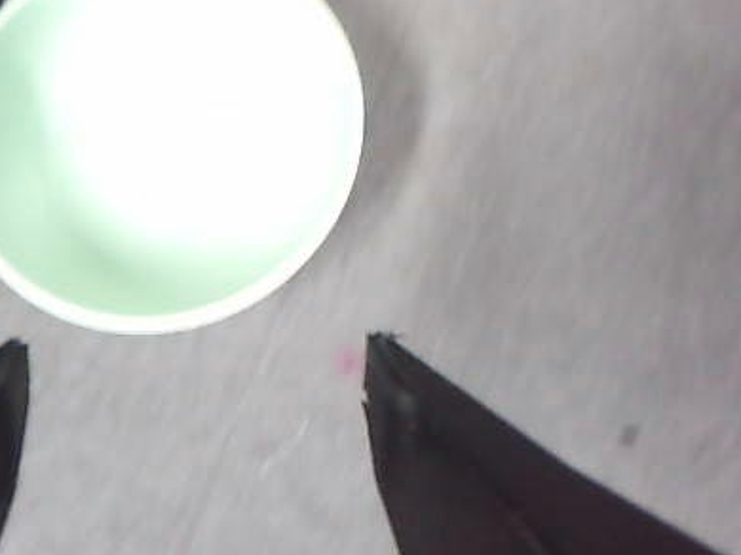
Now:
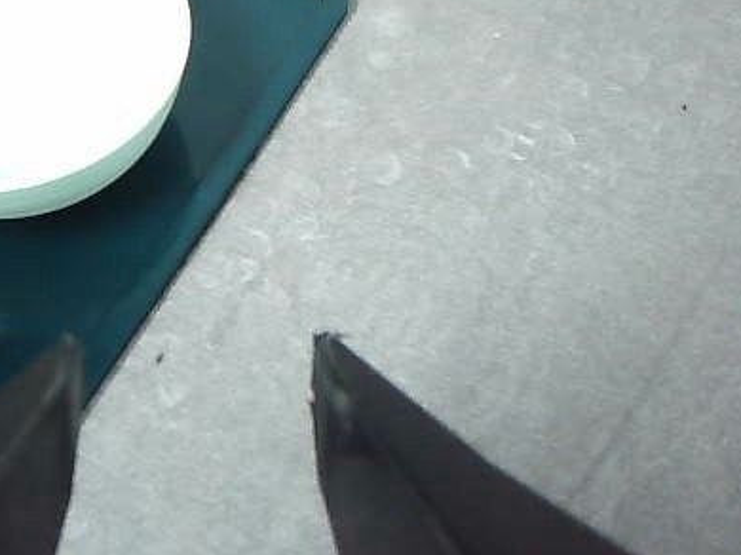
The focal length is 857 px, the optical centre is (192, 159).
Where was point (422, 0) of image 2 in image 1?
out of view
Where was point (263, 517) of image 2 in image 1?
[51, 363]
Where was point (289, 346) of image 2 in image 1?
[48, 213]
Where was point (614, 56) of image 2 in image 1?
out of view
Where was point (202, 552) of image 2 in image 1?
hidden
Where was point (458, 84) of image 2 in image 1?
out of view
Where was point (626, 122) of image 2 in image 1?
out of view
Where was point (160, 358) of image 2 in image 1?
out of view
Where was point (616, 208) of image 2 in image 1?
out of view
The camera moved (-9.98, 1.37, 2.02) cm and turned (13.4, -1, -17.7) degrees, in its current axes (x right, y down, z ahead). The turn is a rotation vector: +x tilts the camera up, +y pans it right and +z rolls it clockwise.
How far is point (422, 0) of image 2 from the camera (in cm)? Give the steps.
Match in image 1: out of view, so can't triangulate
Depth by eye ≈ 39.0 cm
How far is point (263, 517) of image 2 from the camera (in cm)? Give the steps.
Match in image 1: (51, 363)
Lens distortion: small
Corrected for the turn = (51, 363) rotated by (-13.4, 1, 17.7) degrees = (-37, 530)
Disparity in x = -37 - 263 = -300 px
Pixels from centre = -37 - 192 = -229 px
Depth = (focal length * move right - pixels from centre * move ahead) / disparity = (857 * (-9.98) - (-229) * 2.02) / (-300) = (-8552.86 - (-462.58)) / (-300) = -8090.28 / (-300) = 27.0 cm
